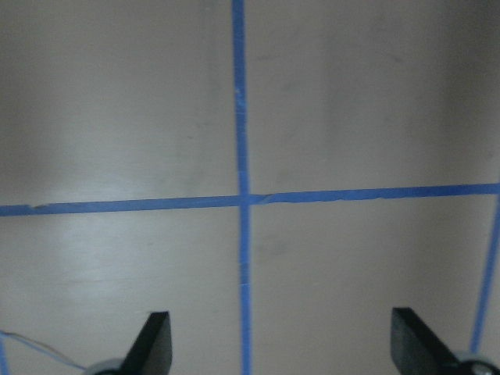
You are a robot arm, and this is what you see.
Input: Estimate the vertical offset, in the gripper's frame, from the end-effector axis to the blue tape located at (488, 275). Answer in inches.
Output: Down by 1.9 inches.
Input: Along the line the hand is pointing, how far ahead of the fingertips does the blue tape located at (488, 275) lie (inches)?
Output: Approx. 7.8 inches.
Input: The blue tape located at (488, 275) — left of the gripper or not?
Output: No
